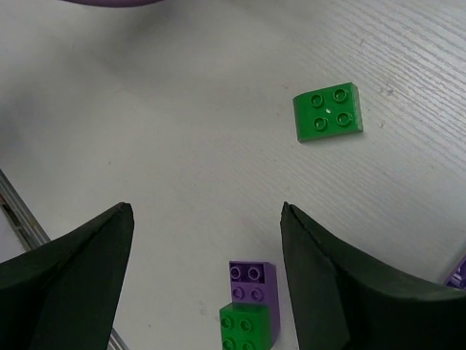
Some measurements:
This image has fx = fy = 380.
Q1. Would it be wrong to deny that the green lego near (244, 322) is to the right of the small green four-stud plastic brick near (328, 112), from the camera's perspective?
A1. No

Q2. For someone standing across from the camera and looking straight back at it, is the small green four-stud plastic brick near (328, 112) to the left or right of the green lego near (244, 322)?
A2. Left

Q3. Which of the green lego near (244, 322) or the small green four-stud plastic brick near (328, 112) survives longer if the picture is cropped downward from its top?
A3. The green lego

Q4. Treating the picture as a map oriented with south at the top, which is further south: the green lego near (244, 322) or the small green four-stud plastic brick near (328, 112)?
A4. The small green four-stud plastic brick

